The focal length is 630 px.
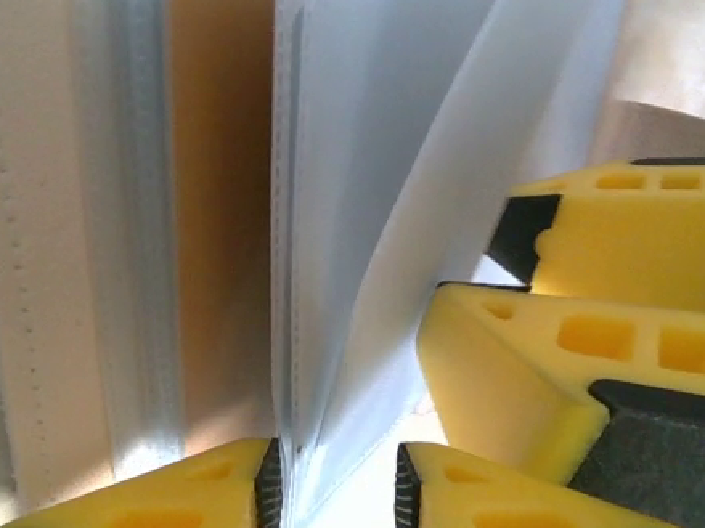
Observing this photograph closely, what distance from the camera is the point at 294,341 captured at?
0.102 m

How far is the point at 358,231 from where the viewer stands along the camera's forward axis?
10.9cm

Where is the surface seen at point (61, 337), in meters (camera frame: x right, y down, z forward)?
(-0.040, 0.010, 0.086)

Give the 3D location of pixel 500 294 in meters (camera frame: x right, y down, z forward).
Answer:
(0.024, 0.005, 0.103)

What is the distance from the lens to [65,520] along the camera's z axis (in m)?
0.066

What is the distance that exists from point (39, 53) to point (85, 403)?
1.98 inches

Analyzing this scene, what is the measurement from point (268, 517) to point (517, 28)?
10.4 cm

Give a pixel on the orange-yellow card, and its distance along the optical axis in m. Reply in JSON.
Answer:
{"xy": [217, 203], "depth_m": 0.094}

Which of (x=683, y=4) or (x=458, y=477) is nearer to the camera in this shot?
(x=458, y=477)

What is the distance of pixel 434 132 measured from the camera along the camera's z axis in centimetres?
11.3

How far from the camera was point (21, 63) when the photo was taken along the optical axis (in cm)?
6.9

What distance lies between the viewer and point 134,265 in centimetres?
8.9

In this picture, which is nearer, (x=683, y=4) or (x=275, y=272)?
(x=275, y=272)

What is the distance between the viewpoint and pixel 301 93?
88 millimetres

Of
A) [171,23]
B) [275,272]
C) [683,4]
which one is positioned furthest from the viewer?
[683,4]

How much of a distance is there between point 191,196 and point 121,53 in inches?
0.86

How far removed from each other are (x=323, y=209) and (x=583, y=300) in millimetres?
43

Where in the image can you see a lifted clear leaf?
(474, 138)

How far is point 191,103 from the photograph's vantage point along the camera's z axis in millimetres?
84
